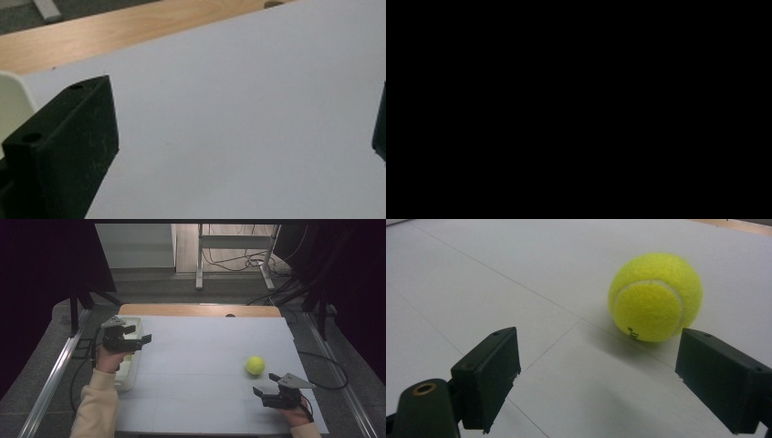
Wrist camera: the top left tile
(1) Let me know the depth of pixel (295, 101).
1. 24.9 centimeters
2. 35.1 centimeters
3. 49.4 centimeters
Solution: 2
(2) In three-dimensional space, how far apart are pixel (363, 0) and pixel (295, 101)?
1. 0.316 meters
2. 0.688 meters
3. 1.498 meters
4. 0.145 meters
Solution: 1
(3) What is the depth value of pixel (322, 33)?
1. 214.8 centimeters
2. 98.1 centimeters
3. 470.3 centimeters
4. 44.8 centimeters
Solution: 4
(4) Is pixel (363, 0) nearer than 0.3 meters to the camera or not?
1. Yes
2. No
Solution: 2
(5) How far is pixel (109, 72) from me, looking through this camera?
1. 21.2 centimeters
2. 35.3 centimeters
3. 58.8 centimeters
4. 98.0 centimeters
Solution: 2
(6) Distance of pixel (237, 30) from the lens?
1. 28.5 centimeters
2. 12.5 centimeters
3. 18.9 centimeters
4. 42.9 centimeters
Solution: 4
